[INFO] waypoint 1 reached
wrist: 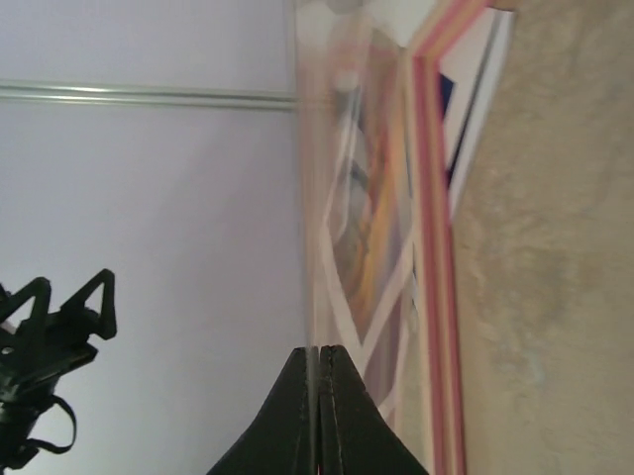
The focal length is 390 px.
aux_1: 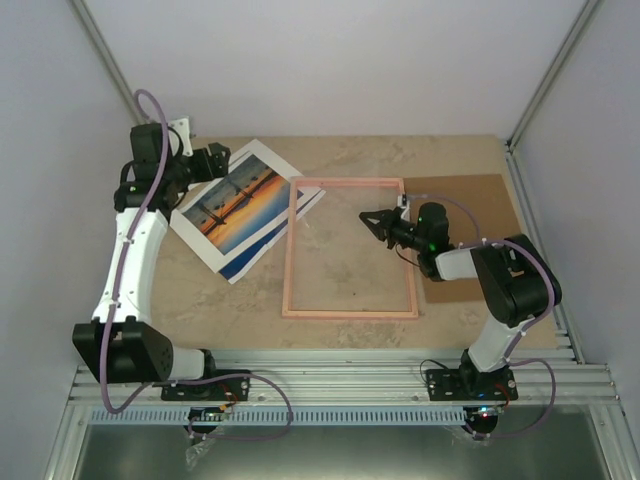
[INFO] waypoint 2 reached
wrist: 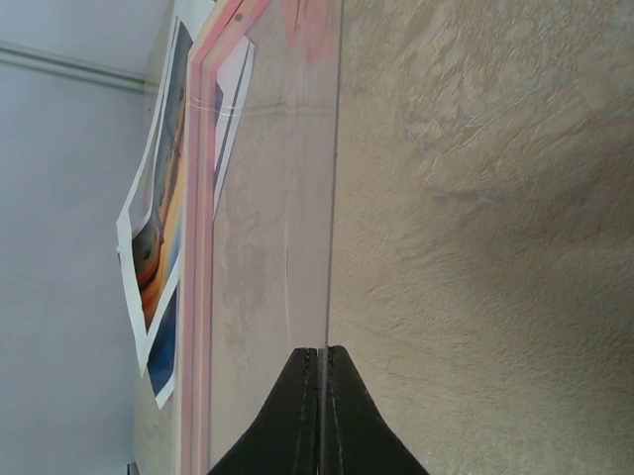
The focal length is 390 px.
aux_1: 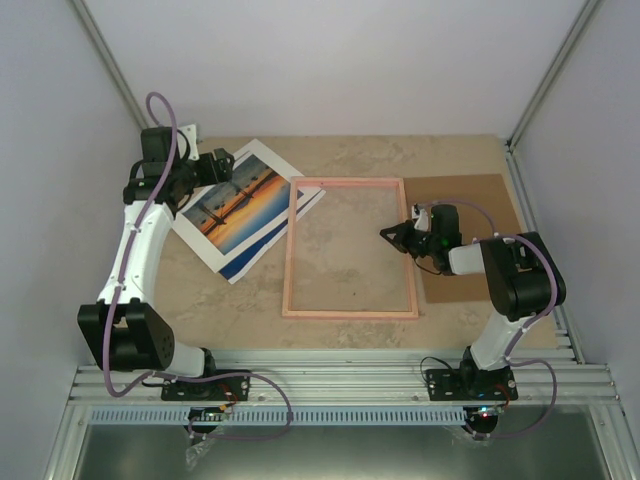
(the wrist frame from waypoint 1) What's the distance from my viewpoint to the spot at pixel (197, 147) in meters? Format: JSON {"estimate_m": 0.761}
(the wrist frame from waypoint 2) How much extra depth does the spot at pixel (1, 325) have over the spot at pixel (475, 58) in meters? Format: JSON {"estimate_m": 0.516}
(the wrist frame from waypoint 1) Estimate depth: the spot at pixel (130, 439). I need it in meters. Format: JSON {"estimate_m": 0.683}
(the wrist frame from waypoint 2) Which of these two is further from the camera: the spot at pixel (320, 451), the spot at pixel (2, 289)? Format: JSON {"estimate": "spot at pixel (2, 289)"}
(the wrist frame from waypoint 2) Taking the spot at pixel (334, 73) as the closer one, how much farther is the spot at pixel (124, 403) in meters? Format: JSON {"estimate_m": 0.536}
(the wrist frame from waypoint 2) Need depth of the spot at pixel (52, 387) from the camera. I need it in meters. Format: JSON {"estimate_m": 0.659}
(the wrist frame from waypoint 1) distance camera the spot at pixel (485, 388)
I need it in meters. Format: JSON {"estimate_m": 0.248}
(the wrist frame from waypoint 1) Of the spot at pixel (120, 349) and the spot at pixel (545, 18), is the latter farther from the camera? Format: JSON {"estimate": false}
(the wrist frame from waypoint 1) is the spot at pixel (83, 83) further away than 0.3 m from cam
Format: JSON {"estimate": true}
